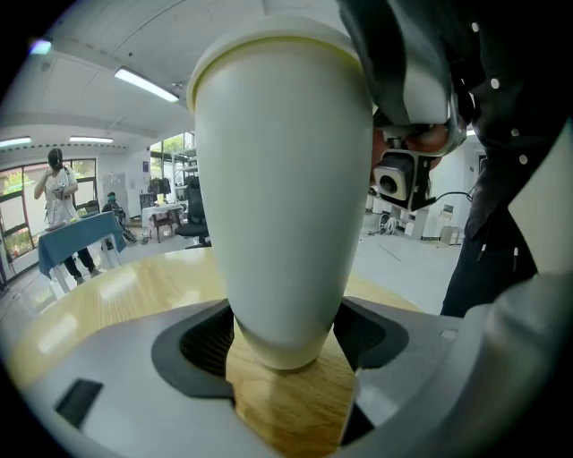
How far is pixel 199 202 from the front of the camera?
174.5 cm

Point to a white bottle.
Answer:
(282, 198)

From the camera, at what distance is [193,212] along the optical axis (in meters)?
1.737
